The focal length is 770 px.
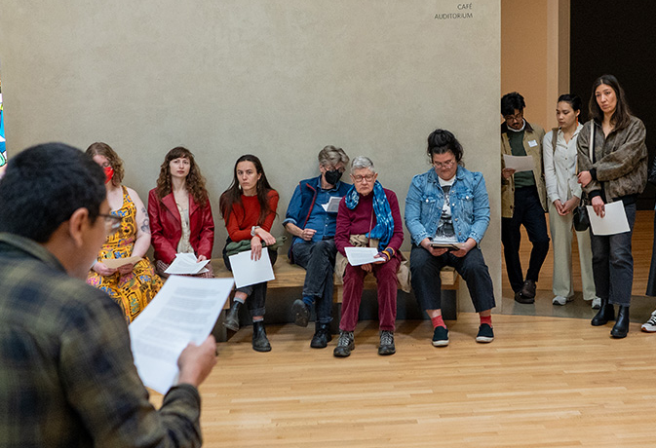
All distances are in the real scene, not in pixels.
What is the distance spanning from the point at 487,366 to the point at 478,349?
1.17 feet

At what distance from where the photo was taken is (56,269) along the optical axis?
4.18 ft

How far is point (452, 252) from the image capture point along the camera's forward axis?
5025mm

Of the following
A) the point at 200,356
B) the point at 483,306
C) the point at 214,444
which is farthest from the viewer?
the point at 483,306

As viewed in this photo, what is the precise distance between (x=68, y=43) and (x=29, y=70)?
333 millimetres

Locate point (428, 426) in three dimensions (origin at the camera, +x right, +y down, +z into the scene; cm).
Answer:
(47, 94, 360)

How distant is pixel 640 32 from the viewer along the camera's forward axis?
982 centimetres

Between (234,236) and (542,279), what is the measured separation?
9.77 ft

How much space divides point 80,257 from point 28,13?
4.62m

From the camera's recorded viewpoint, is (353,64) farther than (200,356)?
Yes

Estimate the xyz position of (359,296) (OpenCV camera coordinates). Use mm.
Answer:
(200, 461, 4922)

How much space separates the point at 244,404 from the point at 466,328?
1.89m

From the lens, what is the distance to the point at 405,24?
5418 millimetres

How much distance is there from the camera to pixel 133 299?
4.81m

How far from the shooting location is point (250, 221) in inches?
206

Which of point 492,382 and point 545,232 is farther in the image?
point 545,232

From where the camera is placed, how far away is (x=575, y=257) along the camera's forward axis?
7.81 metres

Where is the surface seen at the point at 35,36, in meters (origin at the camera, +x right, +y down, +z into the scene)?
(-2.02, -1.30, 5.40)

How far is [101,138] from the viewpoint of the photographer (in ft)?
18.1

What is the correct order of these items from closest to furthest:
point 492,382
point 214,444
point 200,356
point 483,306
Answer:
point 200,356 < point 214,444 < point 492,382 < point 483,306

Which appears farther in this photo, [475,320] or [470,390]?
[475,320]

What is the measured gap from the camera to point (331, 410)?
12.6 ft

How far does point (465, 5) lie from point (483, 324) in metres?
2.22
